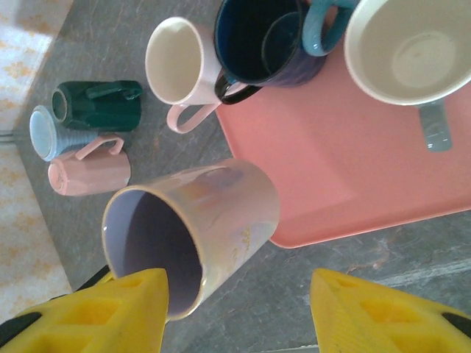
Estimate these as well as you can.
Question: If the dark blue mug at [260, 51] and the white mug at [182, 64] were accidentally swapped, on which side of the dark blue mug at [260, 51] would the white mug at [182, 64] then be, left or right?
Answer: Right.

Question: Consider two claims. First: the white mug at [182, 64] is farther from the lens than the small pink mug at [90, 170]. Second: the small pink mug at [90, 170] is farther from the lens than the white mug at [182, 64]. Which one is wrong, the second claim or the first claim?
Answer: The first claim.

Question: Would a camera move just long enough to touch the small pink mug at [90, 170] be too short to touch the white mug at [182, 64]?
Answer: No.

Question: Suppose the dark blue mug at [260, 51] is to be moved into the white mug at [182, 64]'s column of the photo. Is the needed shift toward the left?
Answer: Yes.

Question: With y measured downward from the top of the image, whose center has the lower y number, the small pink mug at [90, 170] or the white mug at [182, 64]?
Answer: The white mug.

